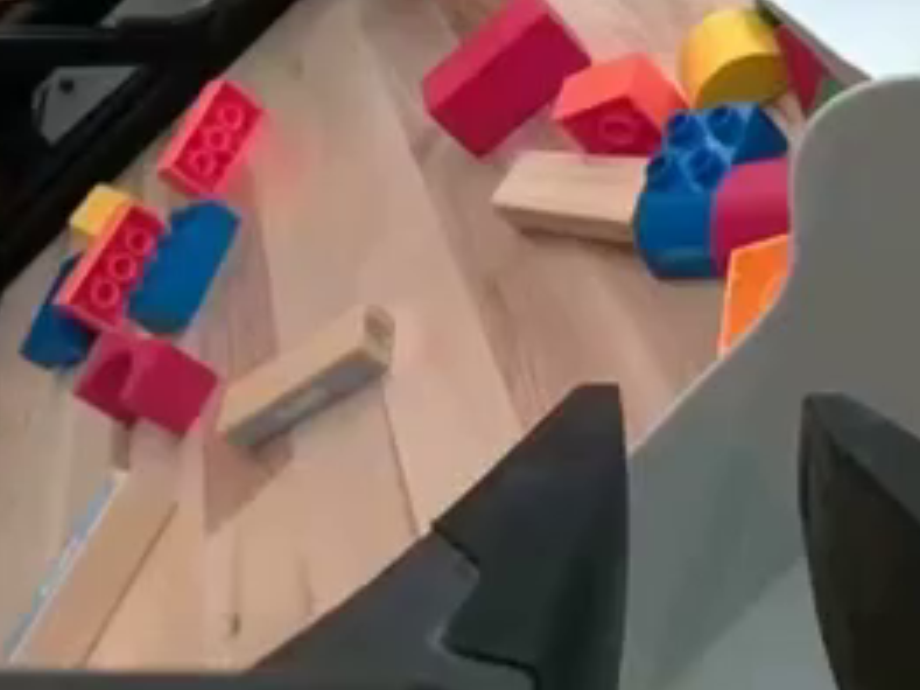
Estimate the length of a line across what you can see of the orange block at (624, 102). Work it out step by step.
Actual span ≈ 3.6 cm
Edge pixels: (580, 147), (659, 67)
Apparent span = √((659 - 580)² + (147 - 67)²) = 112 px
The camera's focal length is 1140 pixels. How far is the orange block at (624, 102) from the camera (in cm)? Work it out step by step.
Distance = focal length × actual span / apparent span = 1140 × 3.6 / 112 = 36.6 cm
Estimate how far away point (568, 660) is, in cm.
7.1
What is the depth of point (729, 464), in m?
0.225
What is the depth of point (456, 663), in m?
0.058
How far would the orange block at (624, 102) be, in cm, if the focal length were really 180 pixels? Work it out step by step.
Distance = focal length × actual span / apparent span = 180 × 3.6 / 112 = 5.8 cm
